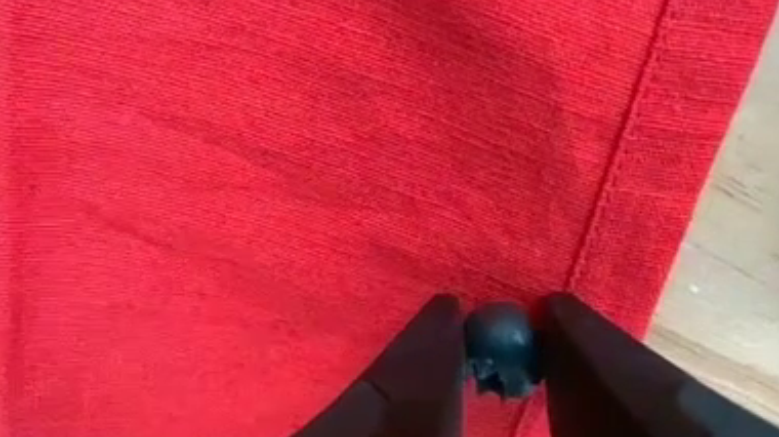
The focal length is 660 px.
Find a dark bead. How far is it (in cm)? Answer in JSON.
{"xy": [501, 333], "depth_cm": 10.0}
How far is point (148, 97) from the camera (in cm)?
9.3
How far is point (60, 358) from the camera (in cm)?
11.0
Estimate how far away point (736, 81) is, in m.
0.090
